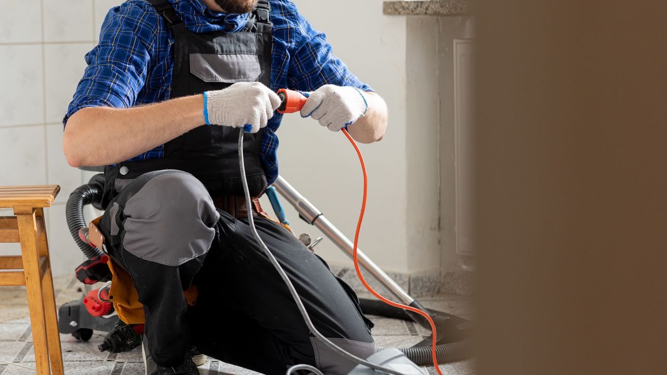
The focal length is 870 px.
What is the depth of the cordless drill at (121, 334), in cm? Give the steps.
Endpoints: (100, 344), (140, 344)
Real span: about 10.0 cm
Span in pixels = 140 - 100 = 40 px
Depth = focal length * real span / span in pixels = 870 * 10.0 / 40 = 217.5 cm
